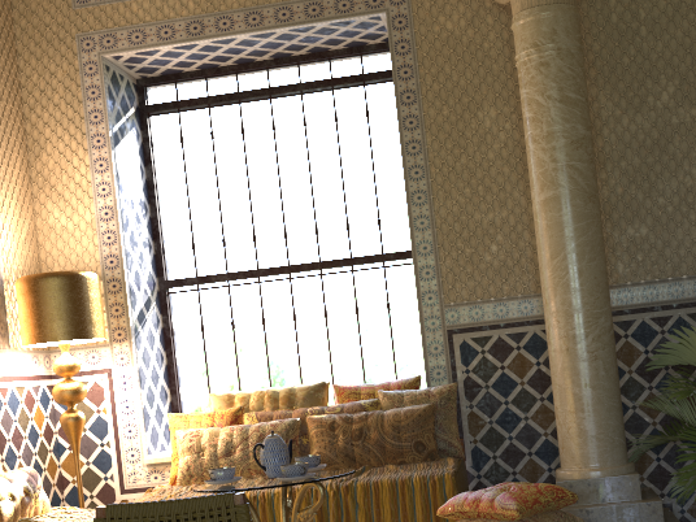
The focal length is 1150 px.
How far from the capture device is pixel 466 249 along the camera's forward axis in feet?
35.3

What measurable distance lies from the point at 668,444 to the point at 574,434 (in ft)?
4.08

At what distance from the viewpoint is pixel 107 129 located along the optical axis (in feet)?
37.5

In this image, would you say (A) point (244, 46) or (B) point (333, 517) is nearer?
(B) point (333, 517)

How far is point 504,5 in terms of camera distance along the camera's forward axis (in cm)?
1087

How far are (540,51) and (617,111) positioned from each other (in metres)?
1.20

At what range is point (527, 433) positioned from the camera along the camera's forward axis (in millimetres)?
10516

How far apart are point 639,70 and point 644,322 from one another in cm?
230

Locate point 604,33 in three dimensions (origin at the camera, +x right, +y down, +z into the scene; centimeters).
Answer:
(235, -208, 1070)

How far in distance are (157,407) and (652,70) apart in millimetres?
5802

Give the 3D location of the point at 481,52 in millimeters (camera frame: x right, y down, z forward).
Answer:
(1242, -1924, 10879)

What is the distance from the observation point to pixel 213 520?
14.4ft

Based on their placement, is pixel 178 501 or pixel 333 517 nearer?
pixel 178 501

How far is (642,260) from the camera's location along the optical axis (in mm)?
10472

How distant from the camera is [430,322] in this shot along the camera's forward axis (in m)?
10.7

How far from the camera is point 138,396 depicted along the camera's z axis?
11178mm

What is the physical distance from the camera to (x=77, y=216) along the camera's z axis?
11426mm

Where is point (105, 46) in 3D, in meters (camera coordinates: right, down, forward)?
(-2.34, -2.07, 11.51)

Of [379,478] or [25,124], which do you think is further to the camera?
[25,124]

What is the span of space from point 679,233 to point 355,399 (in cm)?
334

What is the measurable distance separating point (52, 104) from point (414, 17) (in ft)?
11.9

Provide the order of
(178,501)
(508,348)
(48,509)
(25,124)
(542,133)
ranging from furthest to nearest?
(25,124)
(508,348)
(542,133)
(48,509)
(178,501)

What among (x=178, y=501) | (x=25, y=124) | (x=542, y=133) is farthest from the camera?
(x=25, y=124)
